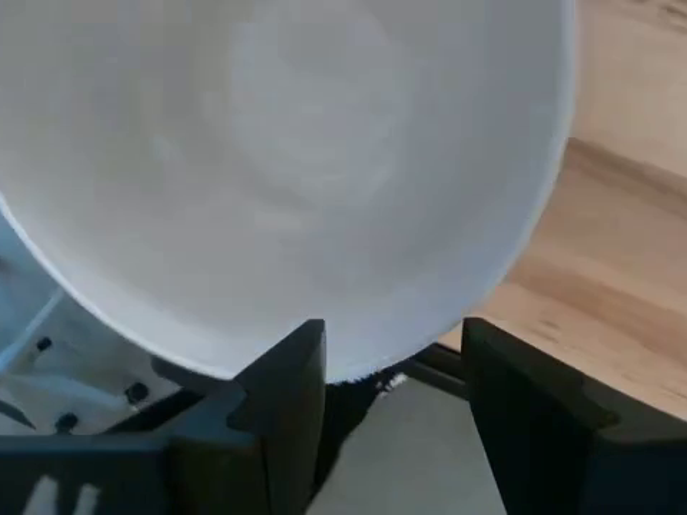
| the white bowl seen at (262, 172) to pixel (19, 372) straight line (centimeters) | 167.9 |
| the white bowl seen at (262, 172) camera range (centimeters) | 18.4 |
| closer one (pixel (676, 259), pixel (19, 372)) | pixel (676, 259) |
